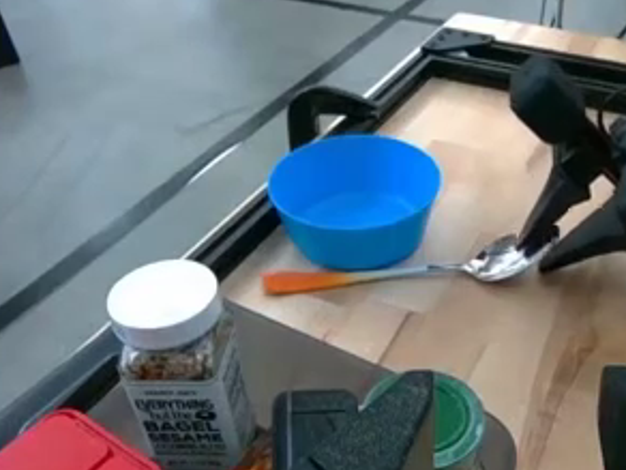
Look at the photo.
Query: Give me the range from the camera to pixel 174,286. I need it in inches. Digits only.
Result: 12.4
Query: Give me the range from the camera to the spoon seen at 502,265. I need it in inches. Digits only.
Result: 18.0
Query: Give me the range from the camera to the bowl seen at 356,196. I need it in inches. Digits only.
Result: 21.1
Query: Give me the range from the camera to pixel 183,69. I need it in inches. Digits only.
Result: 117.8
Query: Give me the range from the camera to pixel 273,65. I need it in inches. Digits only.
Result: 116.9
